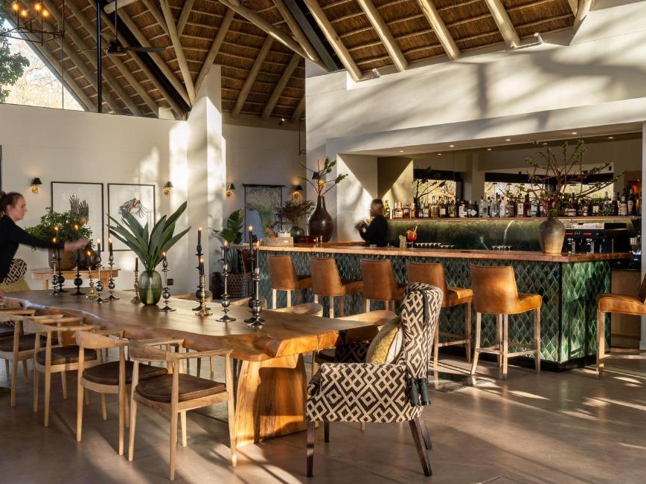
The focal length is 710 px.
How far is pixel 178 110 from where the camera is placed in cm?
1433

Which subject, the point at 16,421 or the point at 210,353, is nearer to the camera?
the point at 210,353

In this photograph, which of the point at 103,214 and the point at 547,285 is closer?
the point at 547,285

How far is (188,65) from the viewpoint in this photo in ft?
44.6

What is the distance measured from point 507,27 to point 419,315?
5.97 metres

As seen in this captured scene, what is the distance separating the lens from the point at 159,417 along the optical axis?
5.27m

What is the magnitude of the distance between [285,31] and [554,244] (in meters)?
6.74

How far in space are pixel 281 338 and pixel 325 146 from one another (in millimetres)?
7430

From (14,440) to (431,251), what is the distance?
15.0 feet

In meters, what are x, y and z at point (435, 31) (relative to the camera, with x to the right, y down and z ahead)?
(1.50, -2.81, 9.49)

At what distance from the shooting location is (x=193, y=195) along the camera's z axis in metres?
14.3

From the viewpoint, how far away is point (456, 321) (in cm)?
766

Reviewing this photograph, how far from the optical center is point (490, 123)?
9007 millimetres

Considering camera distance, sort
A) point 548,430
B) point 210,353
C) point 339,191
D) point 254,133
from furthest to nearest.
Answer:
point 254,133 → point 339,191 → point 548,430 → point 210,353

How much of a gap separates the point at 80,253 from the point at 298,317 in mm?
2824

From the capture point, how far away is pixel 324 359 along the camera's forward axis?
5.16 meters

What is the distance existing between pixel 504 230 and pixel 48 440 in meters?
7.20

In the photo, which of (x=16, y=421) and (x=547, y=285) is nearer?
(x=16, y=421)

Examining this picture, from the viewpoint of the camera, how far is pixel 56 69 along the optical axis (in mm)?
12441

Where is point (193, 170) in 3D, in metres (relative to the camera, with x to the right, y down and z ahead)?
(-2.61, -1.45, 14.28)

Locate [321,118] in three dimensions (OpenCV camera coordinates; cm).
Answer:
(-2, -201, 1154)

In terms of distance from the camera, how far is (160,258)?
18.9 feet

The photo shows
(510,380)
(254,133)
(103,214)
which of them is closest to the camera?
(510,380)
